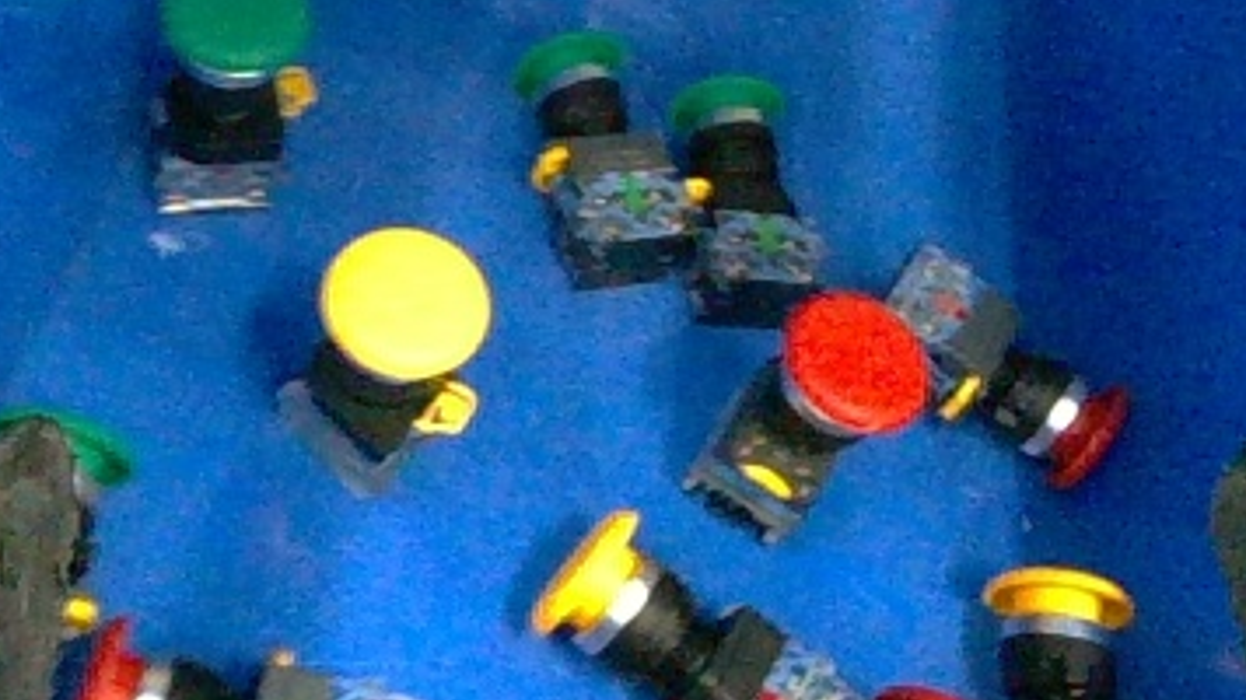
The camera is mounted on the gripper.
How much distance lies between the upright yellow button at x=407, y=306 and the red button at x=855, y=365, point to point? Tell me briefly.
~11.6cm
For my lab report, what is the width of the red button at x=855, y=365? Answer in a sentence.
It measures about 4.0cm.
